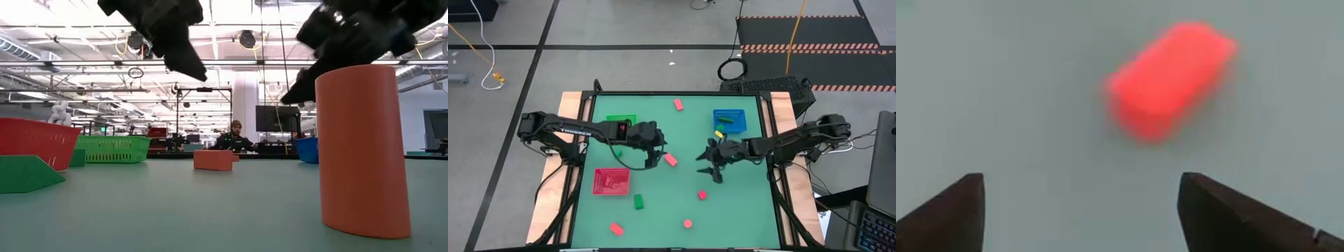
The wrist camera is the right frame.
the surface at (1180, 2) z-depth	29.7 centimeters.
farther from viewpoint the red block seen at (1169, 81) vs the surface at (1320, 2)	The surface at (1320, 2).
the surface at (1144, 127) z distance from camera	23.1 centimeters.
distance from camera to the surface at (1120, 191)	22.1 centimeters.
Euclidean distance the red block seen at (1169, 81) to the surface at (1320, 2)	13.4 centimeters.
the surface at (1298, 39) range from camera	28.2 centimeters.
